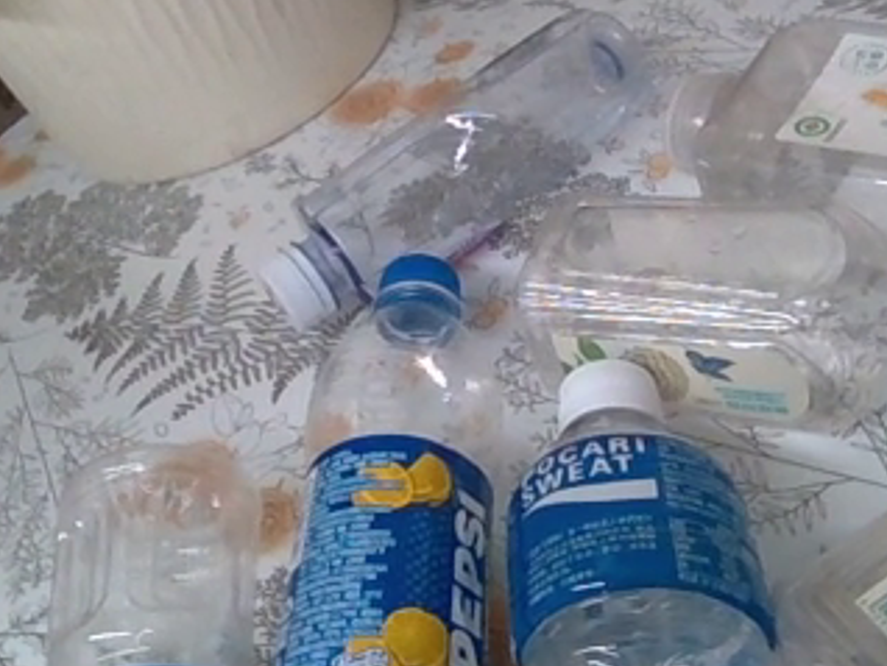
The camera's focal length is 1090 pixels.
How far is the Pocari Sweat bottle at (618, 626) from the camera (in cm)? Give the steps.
Real span ≈ 6.0 cm
Edges: (515, 635), (774, 613)
Span in the image = √((774 − 515)² + (635 − 613)²) = 260 px
Depth = focal length × real span / span in the image = 1090 × 6.0 / 260 = 25.2 cm
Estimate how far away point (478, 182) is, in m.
0.475
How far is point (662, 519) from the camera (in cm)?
25.7
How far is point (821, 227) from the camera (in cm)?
32.6
